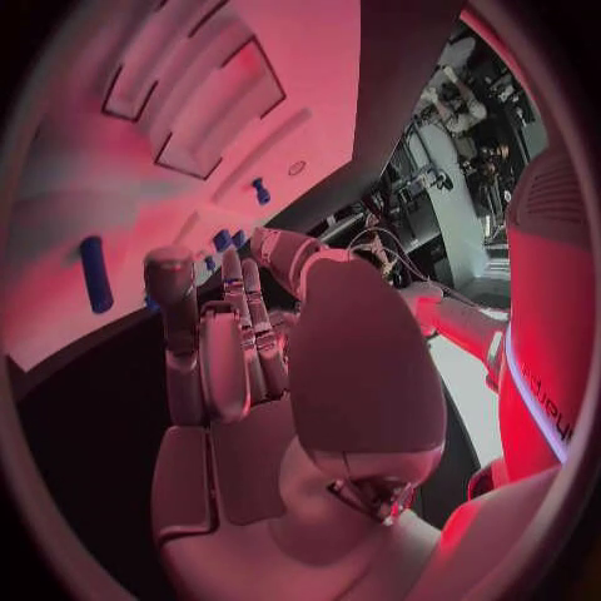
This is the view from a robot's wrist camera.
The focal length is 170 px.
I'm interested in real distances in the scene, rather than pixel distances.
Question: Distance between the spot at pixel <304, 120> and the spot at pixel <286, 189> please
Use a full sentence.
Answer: Between the spot at pixel <304, 120> and the spot at pixel <286, 189>, the distance is 10.5 centimeters.

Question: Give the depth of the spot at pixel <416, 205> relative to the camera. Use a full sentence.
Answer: From the lens, the spot at pixel <416, 205> is about 108.6 centimeters away.

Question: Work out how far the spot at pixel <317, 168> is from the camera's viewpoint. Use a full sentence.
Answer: The estimated depth of the spot at pixel <317, 168> from the camera is 21.4 centimeters.

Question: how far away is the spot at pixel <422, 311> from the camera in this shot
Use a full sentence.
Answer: The distance from the camera to the spot at pixel <422, 311> is 37.2 centimeters.

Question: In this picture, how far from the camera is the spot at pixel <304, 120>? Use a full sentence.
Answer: Relative to the camera, the spot at pixel <304, 120> sits at a depth of 11.8 centimeters.

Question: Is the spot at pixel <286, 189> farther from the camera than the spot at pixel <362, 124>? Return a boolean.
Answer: true

